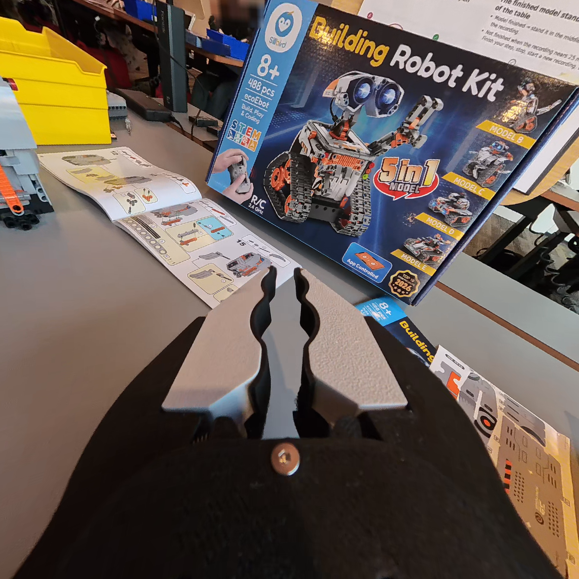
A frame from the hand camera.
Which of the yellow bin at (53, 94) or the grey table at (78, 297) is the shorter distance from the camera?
I'd say the grey table.
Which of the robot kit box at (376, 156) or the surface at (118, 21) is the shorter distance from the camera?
I'd say the robot kit box at (376, 156).
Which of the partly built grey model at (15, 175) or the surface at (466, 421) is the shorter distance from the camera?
I'd say the surface at (466, 421).
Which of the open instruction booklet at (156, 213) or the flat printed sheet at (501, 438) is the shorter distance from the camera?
I'd say the flat printed sheet.
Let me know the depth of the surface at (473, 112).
Depth: 22.2cm.
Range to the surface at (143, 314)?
20.6cm from the camera.
